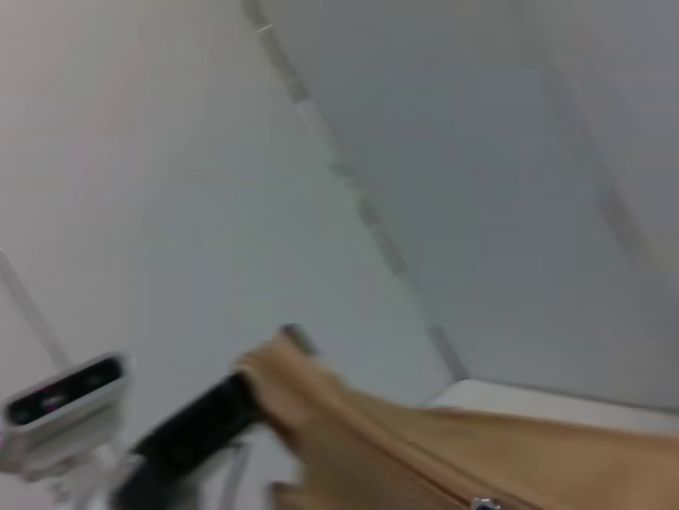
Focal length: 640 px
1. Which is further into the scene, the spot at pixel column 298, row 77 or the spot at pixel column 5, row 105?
the spot at pixel column 298, row 77
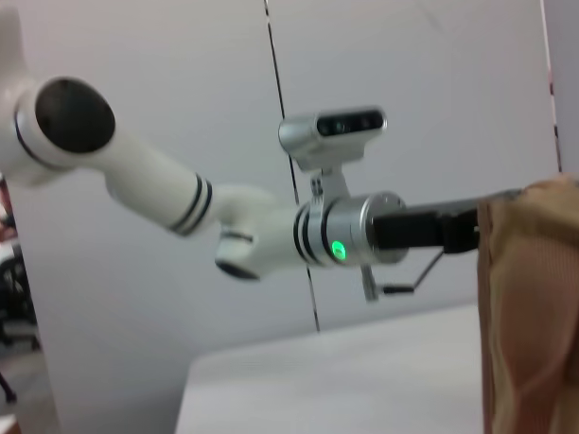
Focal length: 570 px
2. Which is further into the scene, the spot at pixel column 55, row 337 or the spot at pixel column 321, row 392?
the spot at pixel column 55, row 337
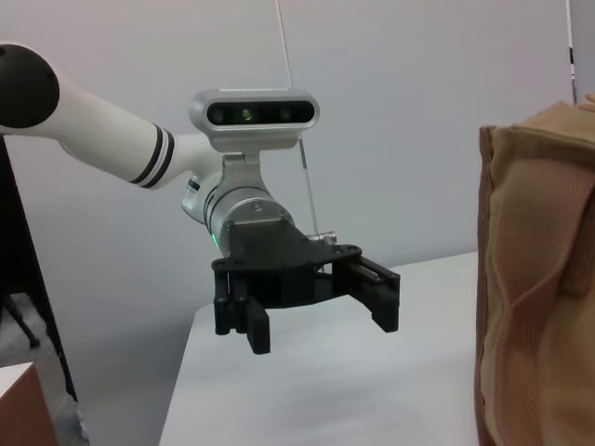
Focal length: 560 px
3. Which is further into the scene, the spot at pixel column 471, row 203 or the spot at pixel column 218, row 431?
the spot at pixel column 471, row 203
